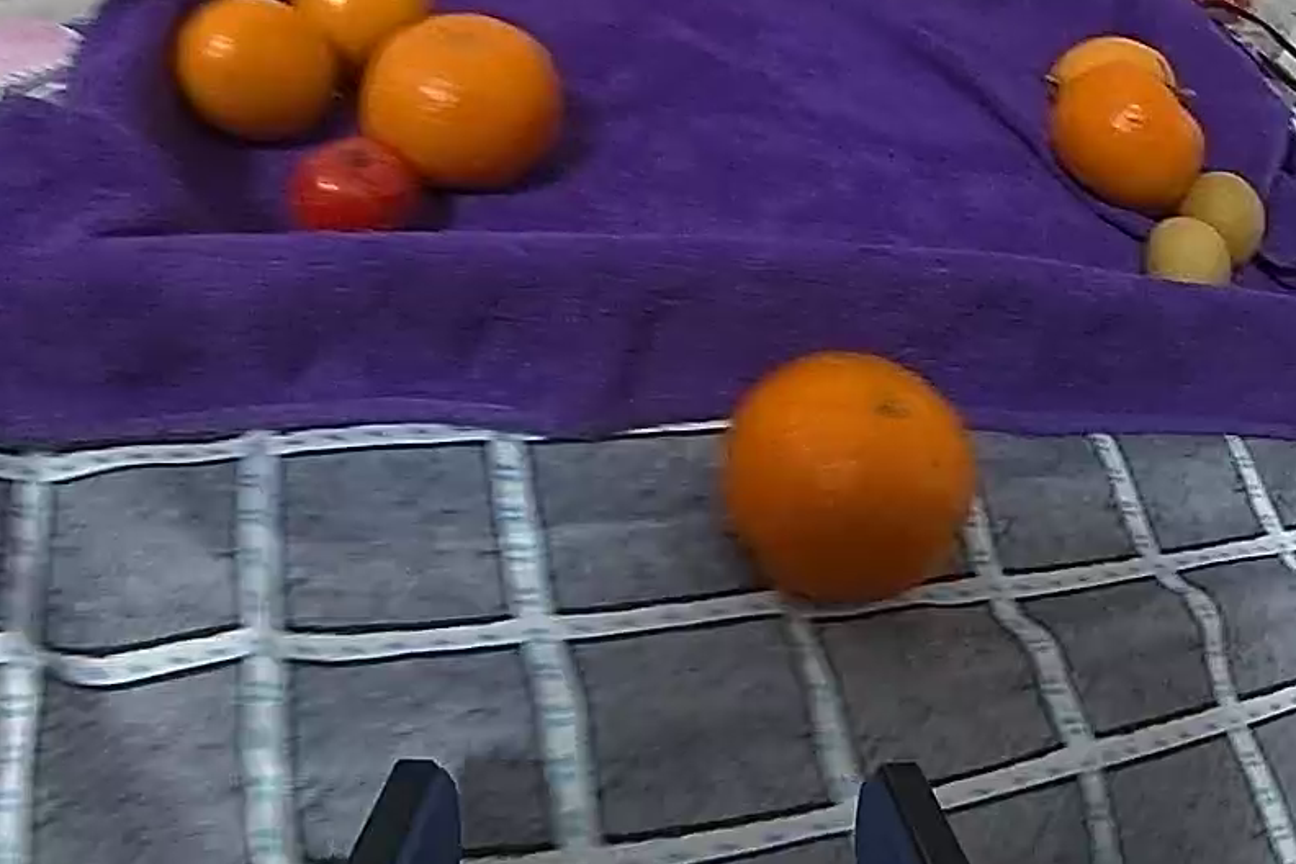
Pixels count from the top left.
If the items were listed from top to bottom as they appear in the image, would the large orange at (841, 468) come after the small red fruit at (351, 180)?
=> yes
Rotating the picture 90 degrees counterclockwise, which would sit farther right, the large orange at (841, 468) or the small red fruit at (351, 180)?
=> the large orange
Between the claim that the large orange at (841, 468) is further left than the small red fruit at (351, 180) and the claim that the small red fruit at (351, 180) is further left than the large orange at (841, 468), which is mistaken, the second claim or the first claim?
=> the first claim
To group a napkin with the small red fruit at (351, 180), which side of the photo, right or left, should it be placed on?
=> left
